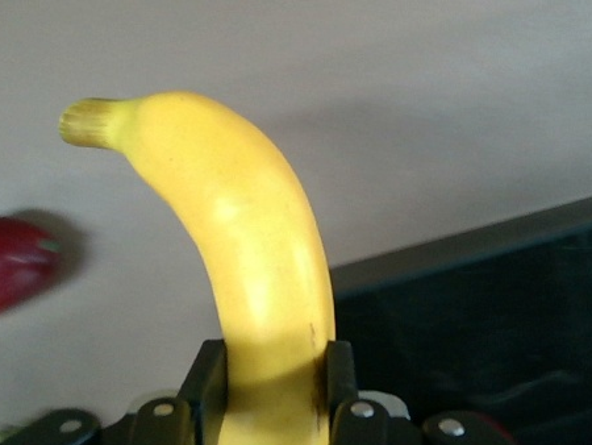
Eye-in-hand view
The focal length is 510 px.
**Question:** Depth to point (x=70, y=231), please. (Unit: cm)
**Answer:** It's 37 cm away.

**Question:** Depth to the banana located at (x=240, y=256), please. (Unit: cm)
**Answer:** It's 15 cm away.

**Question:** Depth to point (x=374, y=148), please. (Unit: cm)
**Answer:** It's 38 cm away.

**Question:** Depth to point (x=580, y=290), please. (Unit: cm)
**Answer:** It's 39 cm away.

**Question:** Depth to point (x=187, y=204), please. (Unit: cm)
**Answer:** It's 16 cm away.

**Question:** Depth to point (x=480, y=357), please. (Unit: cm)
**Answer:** It's 39 cm away.

